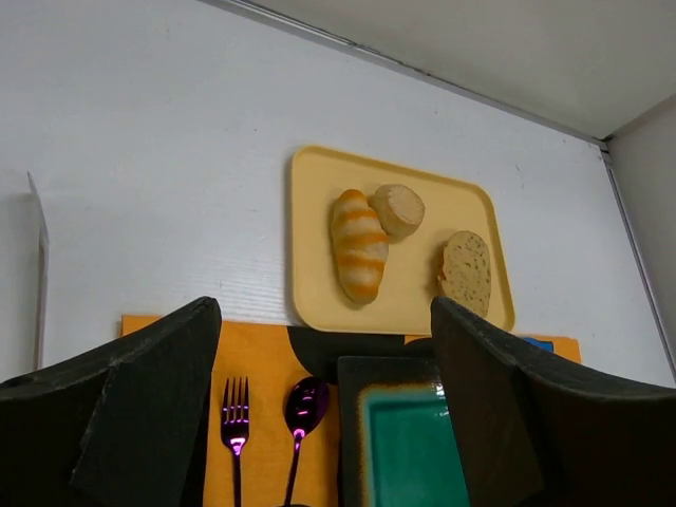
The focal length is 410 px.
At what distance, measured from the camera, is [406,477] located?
0.40m

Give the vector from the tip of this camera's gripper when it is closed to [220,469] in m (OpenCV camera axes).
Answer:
(-0.093, 0.155, 0.185)

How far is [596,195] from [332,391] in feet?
2.12

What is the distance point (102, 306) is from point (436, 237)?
1.242 ft

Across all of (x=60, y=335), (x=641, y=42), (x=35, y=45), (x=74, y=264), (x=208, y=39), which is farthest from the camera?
(x=641, y=42)

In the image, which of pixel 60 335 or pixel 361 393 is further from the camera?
pixel 361 393

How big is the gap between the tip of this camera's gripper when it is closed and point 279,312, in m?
0.26

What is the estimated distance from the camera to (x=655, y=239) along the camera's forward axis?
2.518 ft

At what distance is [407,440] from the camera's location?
0.41m

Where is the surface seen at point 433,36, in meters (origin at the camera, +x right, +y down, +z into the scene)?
(0.138, -0.331, 0.609)

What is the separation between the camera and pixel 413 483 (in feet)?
1.30

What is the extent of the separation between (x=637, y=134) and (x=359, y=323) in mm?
764

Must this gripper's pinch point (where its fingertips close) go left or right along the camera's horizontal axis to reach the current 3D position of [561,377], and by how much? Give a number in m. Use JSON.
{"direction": "right", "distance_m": 0.046}

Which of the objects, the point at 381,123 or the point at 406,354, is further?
the point at 381,123

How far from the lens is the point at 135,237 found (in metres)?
0.37

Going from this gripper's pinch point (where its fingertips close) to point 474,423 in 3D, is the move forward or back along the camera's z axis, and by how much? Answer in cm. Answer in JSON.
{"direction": "back", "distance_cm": 4.9}

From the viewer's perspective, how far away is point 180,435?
4.33 inches

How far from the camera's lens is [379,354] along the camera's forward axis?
1.385ft

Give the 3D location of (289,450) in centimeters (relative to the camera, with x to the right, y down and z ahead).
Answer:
(-4.5, 16.9, 36.3)

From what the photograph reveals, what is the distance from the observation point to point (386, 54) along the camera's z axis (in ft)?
2.06

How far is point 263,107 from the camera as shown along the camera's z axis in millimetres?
483

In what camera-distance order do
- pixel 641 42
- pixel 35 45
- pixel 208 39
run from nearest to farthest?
1. pixel 35 45
2. pixel 208 39
3. pixel 641 42

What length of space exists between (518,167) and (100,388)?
70.6cm

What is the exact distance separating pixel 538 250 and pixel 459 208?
0.507 ft

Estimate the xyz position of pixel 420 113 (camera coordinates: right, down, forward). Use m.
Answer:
(0.118, -0.216, 0.609)

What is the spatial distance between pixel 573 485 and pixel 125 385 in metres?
0.08
